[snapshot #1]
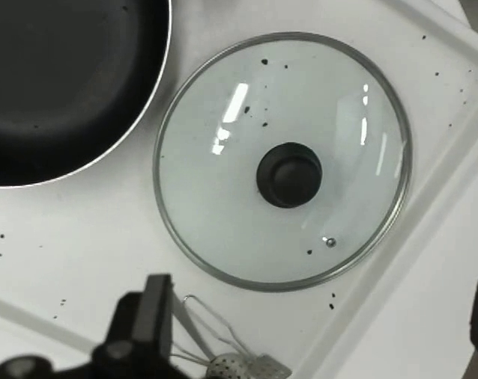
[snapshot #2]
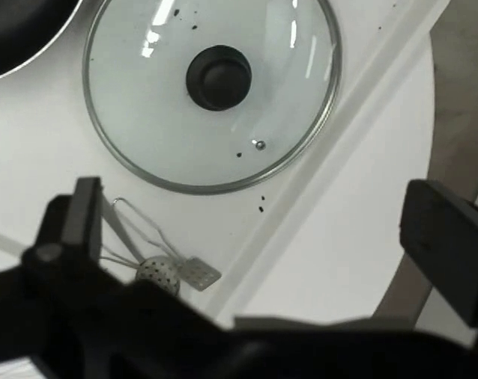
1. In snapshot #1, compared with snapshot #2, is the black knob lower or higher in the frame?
lower
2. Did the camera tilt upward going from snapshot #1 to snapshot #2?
no
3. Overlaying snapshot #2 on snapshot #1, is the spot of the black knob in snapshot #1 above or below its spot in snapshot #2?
below
